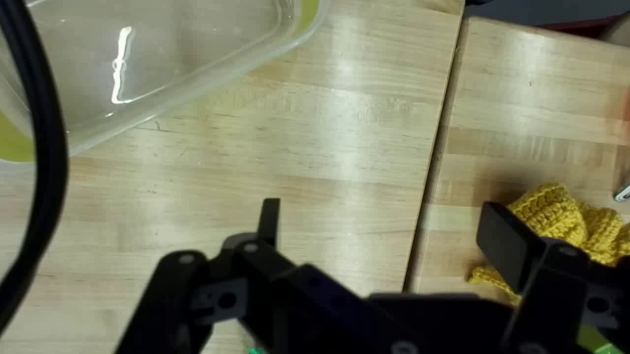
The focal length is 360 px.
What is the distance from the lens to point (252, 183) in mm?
306

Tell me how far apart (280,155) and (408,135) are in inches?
4.70

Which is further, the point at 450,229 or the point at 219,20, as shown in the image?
the point at 450,229

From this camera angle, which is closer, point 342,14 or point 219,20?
point 219,20

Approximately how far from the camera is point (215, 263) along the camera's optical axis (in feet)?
0.375

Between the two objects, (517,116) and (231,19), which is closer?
(231,19)

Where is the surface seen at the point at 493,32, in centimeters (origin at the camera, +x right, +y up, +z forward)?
(16.1, 13.1, 32.7)

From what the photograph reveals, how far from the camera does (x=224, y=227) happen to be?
1.017 feet

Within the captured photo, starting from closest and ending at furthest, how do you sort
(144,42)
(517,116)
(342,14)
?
(144,42), (342,14), (517,116)

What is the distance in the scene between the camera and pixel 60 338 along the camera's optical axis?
30.0 centimetres

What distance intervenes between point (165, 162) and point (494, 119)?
0.303 meters

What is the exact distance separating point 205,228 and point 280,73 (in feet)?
0.470

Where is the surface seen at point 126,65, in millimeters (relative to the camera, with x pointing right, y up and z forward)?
(-138, 82, 264)

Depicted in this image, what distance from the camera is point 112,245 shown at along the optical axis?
29.1 centimetres

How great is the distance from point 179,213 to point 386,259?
201 millimetres

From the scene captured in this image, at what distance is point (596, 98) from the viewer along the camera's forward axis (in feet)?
1.226

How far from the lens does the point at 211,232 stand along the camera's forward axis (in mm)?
308

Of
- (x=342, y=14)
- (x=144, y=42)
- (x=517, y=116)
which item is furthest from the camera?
(x=517, y=116)

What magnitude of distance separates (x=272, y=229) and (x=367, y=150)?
211 millimetres

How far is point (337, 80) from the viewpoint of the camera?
303 millimetres

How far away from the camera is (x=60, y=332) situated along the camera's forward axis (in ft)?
0.980

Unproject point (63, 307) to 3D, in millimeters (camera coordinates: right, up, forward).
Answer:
(-206, -106, 294)

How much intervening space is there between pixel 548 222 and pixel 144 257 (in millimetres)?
343
